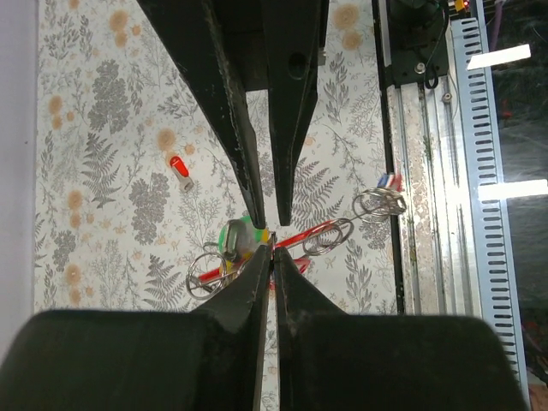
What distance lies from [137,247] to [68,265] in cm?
17.5

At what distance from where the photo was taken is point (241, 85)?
0.152 m

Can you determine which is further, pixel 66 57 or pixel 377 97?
pixel 66 57

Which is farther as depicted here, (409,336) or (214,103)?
(214,103)

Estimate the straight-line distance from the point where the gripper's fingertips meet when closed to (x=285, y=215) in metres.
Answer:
0.024

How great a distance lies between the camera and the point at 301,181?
1.646ft

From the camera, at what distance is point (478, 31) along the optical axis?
436mm

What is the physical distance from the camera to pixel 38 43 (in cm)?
72.7

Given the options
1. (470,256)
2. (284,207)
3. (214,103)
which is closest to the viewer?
(214,103)

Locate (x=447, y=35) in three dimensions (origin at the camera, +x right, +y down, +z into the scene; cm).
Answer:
(23.4, -23.8, 44.9)

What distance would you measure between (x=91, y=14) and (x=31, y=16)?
17.5 cm

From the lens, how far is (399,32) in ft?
1.502

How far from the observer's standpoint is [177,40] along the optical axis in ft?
0.378

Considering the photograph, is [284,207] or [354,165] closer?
[284,207]

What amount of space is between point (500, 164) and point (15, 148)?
0.875m

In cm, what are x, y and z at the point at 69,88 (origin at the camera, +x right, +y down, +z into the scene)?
(-42.8, -25.2, 68.3)

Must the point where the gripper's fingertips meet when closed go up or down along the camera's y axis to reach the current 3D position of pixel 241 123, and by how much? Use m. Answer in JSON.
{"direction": "up", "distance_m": 0.055}

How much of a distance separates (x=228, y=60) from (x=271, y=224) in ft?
1.277

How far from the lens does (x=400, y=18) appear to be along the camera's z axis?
442mm

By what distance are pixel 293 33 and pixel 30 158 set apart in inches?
31.37

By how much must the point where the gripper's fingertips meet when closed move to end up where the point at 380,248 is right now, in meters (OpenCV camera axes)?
(0.148, 0.035, 0.309)

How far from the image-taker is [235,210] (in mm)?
536

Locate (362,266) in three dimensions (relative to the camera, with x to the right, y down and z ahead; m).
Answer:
(0.121, 0.079, 0.464)

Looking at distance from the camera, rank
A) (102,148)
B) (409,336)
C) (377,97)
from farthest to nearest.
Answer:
(102,148)
(377,97)
(409,336)

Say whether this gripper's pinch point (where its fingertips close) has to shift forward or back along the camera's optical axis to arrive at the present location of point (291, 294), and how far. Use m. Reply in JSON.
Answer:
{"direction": "back", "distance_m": 0.059}

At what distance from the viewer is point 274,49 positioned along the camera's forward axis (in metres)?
0.118

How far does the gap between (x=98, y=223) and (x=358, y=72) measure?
1.748 ft
